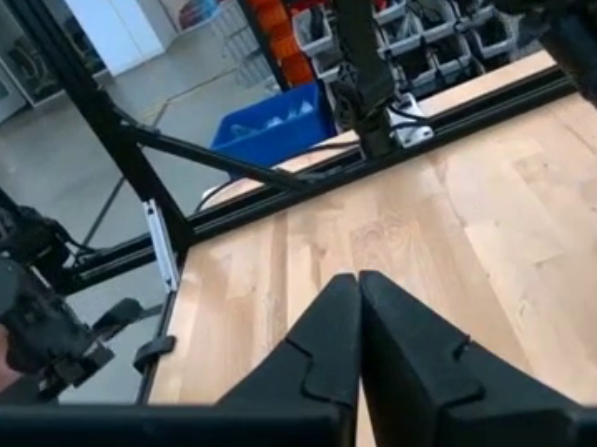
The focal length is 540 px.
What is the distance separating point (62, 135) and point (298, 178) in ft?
17.626

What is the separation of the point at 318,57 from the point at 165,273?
6.417 feet

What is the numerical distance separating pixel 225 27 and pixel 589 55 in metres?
2.811

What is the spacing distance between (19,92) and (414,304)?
7.012 m

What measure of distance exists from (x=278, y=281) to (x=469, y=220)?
26.6cm

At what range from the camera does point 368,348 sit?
87 millimetres

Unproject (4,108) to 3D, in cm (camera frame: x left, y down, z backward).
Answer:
(336.1, -131.1, -608.5)

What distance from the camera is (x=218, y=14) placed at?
298.5 centimetres

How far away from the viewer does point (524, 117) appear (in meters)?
0.809

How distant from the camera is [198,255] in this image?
0.908 m

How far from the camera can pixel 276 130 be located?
2542mm

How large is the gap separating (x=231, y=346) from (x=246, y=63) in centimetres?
263.0

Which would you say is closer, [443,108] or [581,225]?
[581,225]

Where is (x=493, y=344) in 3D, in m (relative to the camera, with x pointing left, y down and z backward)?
(-0.185, 0.115, -0.515)

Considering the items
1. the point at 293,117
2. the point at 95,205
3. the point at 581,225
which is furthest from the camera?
the point at 95,205

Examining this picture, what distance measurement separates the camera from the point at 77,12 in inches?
224.96

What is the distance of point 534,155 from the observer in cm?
72.0

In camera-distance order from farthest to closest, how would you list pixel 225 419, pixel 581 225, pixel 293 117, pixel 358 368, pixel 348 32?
1. pixel 293 117
2. pixel 348 32
3. pixel 581 225
4. pixel 358 368
5. pixel 225 419

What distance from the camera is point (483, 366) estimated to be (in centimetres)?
6.8

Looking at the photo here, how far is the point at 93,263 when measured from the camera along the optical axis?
1.009 meters

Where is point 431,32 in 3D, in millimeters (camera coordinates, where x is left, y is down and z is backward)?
(-595, -855, -2367)

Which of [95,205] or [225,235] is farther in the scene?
[95,205]

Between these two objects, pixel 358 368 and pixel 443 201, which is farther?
pixel 443 201
